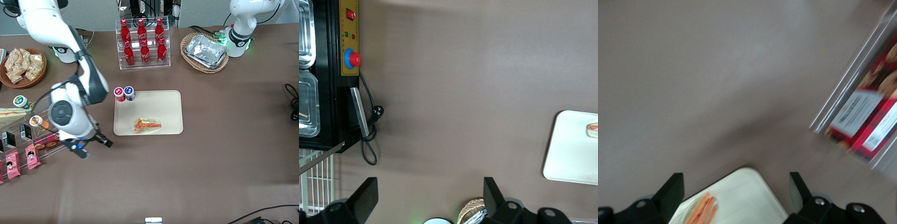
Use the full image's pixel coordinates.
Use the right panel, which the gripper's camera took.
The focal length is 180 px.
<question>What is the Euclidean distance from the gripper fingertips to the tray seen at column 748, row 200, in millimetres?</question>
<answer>265</answer>
